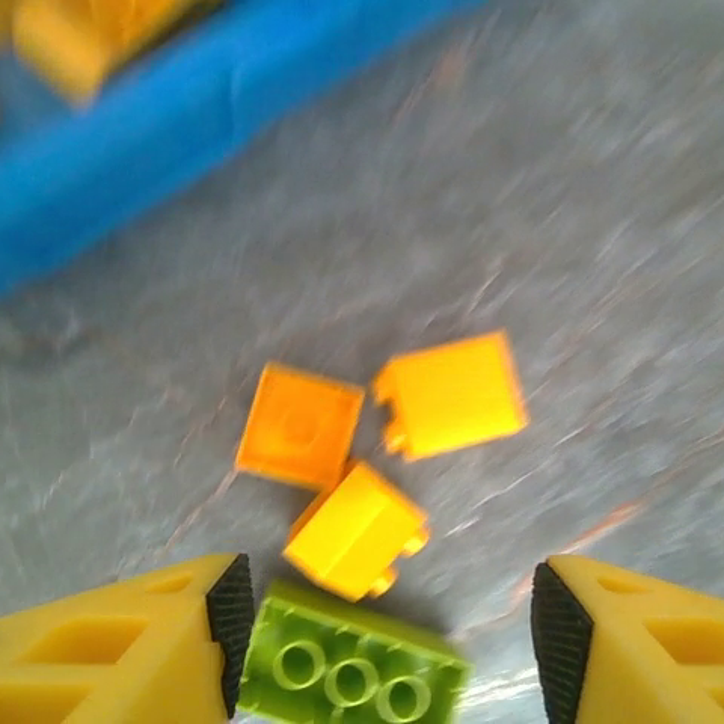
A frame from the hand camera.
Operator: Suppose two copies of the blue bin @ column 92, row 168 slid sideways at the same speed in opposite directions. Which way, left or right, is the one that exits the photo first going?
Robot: left
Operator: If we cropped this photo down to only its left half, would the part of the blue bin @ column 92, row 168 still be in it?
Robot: yes
